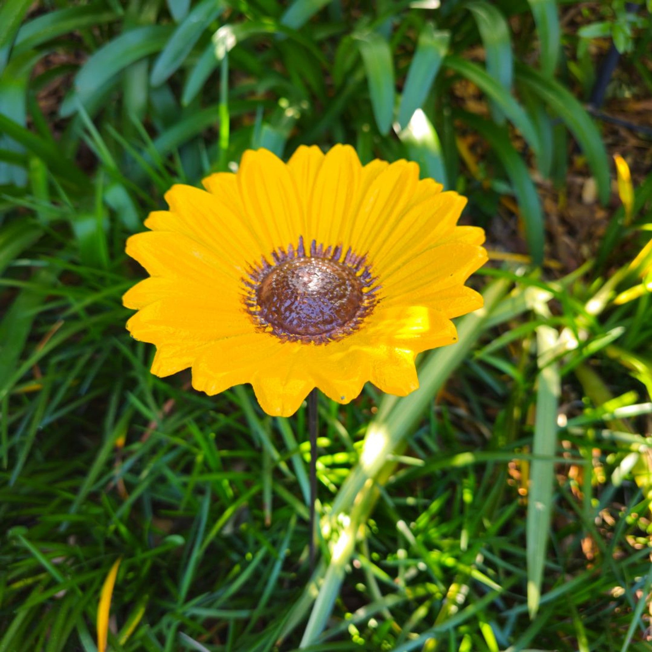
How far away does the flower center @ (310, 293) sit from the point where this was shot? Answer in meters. 0.378
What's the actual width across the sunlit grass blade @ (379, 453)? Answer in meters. 0.018
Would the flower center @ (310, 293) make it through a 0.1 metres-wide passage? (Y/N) Y.
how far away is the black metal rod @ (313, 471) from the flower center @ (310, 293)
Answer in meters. 0.069
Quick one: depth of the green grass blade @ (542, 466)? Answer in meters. 0.486
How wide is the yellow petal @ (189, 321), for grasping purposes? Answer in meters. 0.017
